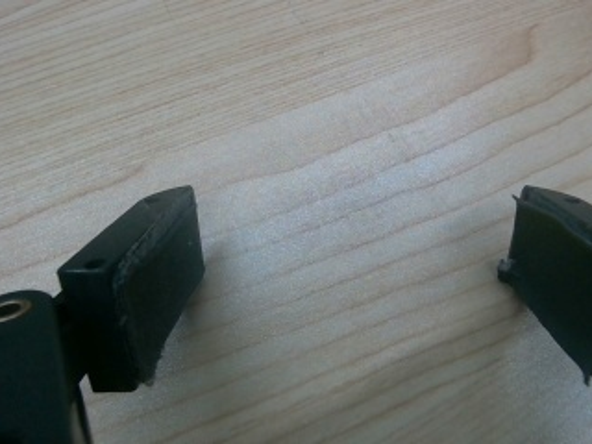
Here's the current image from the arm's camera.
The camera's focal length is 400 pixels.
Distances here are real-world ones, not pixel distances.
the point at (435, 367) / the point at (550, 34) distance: 11.9 cm.
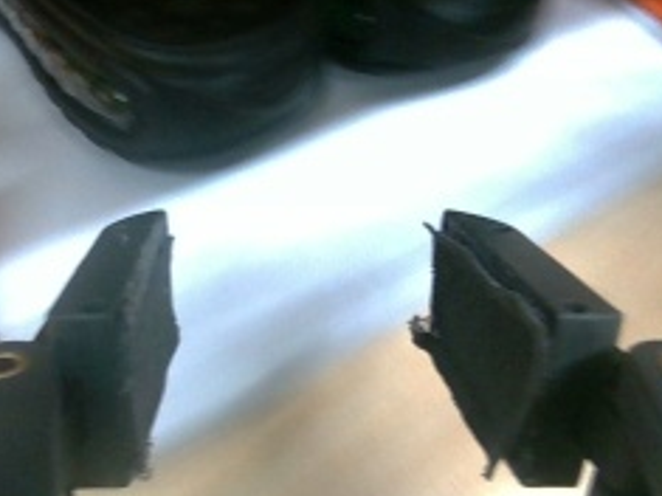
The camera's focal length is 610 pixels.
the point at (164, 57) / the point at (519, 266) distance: 9.5 cm.
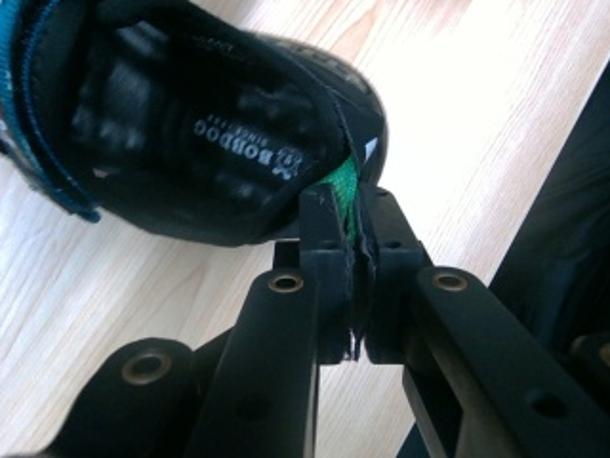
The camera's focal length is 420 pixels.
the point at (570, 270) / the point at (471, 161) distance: 12.5 cm.
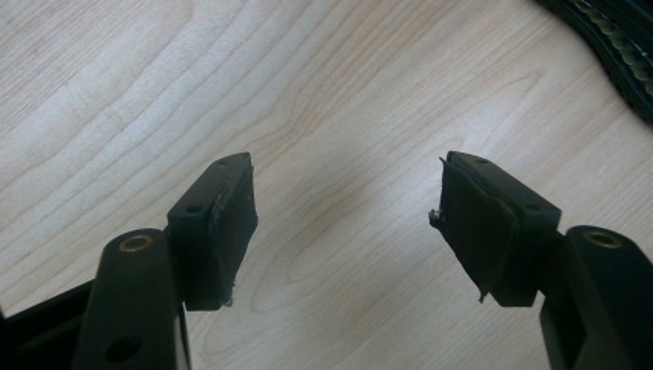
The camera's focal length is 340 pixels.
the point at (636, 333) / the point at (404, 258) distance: 11.2 cm.
